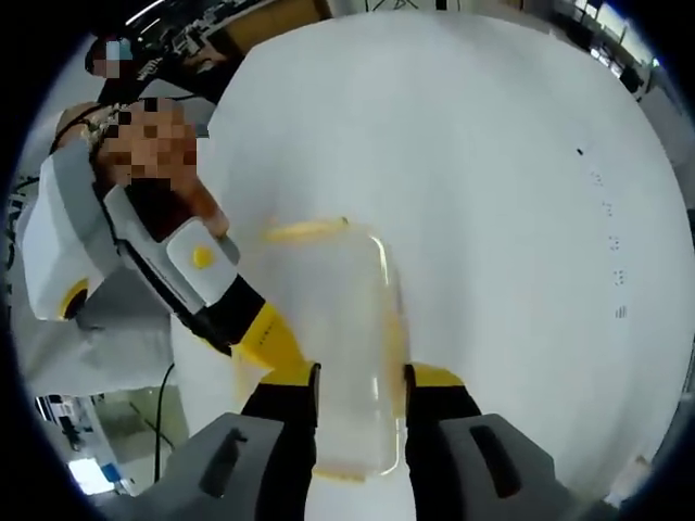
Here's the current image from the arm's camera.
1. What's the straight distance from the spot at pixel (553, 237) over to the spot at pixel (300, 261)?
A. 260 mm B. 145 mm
A.
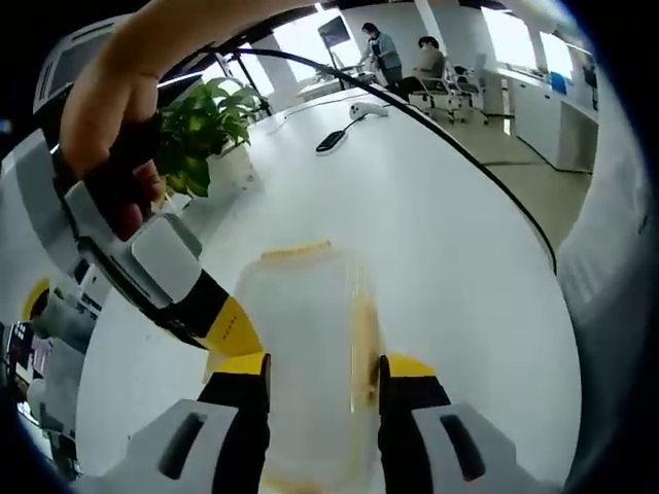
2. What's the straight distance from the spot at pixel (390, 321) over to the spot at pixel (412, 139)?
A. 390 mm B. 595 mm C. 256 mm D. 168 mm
A.
